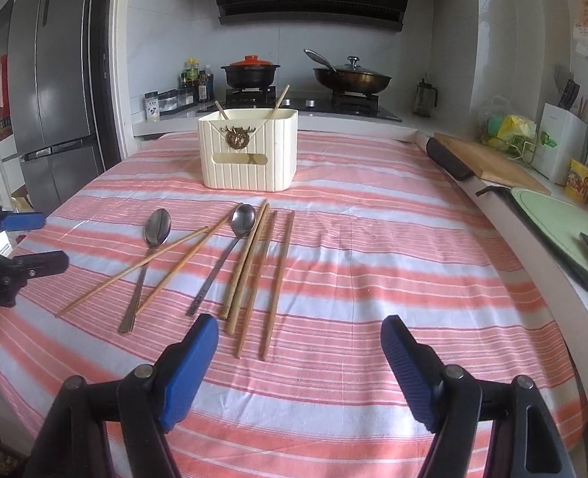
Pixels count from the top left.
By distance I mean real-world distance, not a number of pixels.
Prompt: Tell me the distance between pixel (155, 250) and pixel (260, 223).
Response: 0.146 metres

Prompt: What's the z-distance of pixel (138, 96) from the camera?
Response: 0.817 metres

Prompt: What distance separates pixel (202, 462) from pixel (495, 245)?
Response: 0.455 metres

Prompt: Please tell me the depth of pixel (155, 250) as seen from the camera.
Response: 0.315 metres

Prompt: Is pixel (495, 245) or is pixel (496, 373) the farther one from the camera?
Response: pixel (495, 245)

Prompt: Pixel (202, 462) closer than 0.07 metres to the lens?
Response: no

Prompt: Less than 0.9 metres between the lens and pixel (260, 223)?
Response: yes

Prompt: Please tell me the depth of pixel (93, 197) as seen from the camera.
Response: 0.439 metres

